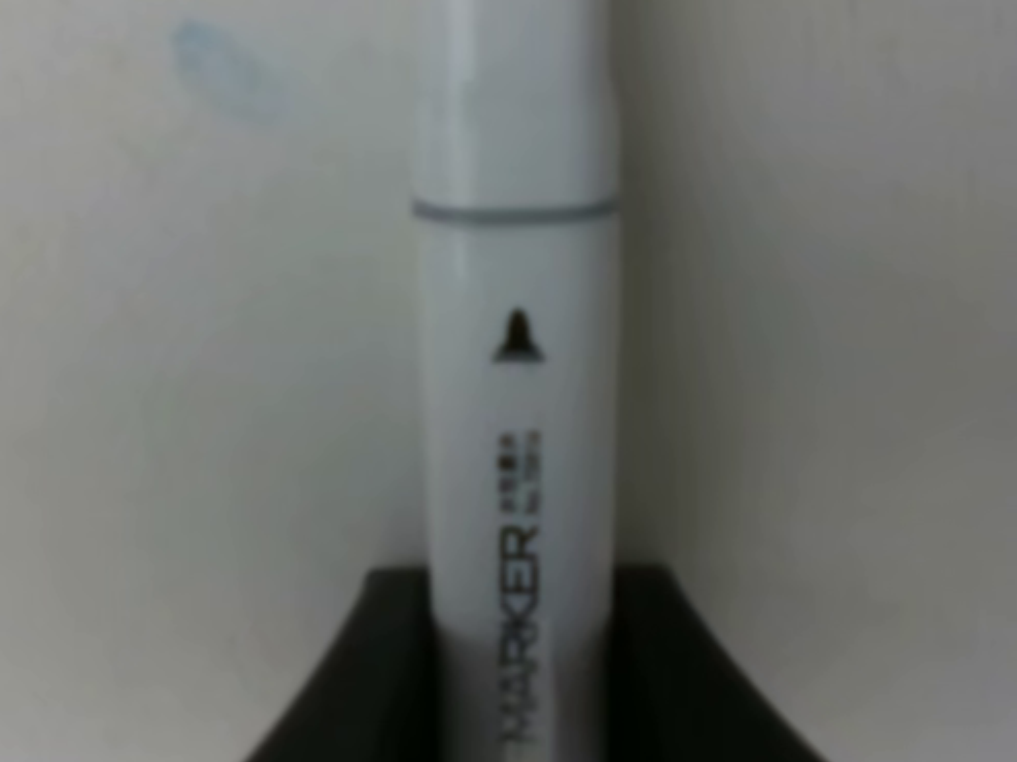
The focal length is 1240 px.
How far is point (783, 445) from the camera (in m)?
0.118
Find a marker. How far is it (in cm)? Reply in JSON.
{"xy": [517, 114], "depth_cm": 9.3}
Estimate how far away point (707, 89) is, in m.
0.104
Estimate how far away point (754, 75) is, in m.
0.104
